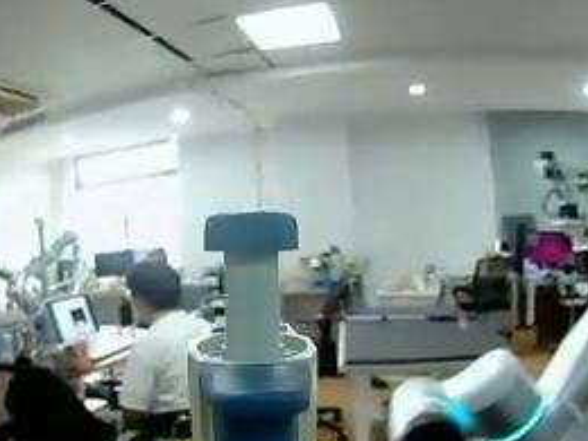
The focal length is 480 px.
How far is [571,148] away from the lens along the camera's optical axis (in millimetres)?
4975

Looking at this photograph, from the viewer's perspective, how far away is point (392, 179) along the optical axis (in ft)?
17.074

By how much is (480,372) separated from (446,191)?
4.818m

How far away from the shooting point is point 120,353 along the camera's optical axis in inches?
81.89

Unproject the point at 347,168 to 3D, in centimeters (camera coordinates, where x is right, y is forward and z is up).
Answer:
(58.7, 526.2, 57.5)

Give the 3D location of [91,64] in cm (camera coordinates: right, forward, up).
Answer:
(-151.4, 332.4, 123.6)

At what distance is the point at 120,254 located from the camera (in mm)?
5540

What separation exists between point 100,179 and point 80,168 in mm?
316

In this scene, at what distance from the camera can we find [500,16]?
2.914 m

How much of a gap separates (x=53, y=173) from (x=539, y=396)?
20.820 ft

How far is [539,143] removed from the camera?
16.533 ft

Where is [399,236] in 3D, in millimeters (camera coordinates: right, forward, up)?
(1146, 5154, -160)

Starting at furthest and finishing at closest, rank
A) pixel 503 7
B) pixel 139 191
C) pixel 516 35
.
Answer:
pixel 139 191 → pixel 516 35 → pixel 503 7

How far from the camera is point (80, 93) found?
155.17 inches

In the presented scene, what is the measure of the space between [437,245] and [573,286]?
5.139 ft

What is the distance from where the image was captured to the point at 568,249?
467.0 centimetres

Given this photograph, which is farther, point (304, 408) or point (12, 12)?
point (12, 12)

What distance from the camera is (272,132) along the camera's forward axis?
5.361m

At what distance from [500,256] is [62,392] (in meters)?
4.436

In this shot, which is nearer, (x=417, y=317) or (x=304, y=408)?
(x=304, y=408)

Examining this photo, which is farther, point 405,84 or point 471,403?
point 405,84

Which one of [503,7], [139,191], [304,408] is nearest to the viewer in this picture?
[304,408]

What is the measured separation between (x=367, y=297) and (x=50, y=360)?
379.1cm
